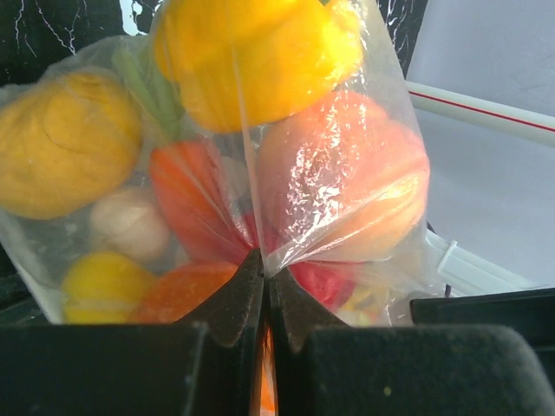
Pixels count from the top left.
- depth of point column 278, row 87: 13.6 cm
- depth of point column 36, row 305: 30.9 cm
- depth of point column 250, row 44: 13.7 cm
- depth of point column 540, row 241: 66.2 cm
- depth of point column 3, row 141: 18.4 cm
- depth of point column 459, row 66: 66.1 cm
